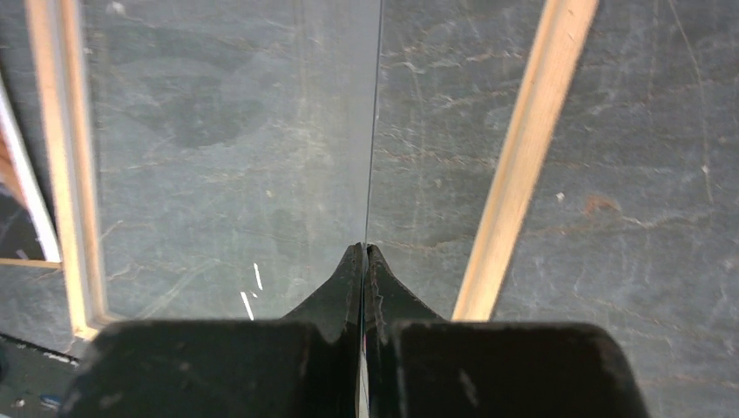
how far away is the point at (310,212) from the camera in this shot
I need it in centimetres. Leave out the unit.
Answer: 26.6
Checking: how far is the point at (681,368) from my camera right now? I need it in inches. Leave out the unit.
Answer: 9.5
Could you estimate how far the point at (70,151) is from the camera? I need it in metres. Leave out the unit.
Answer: 0.281
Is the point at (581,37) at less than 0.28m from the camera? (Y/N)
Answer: Y
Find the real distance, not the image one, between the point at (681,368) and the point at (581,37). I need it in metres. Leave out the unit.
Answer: 0.218
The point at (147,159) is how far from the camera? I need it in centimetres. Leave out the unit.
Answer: 28.4
